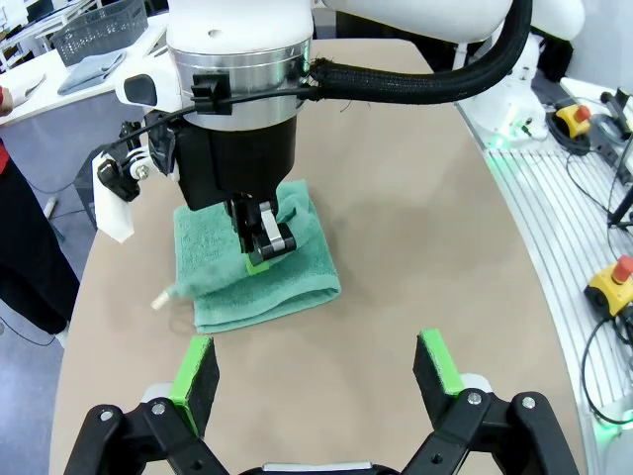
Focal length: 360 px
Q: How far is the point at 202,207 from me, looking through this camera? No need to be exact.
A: around 24 cm
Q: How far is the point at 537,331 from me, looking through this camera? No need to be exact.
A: around 35 cm
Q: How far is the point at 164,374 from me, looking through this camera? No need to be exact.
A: around 34 cm
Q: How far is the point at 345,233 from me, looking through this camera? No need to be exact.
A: around 44 cm
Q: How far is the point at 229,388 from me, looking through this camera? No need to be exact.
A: around 34 cm
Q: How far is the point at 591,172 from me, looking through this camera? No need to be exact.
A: around 71 cm
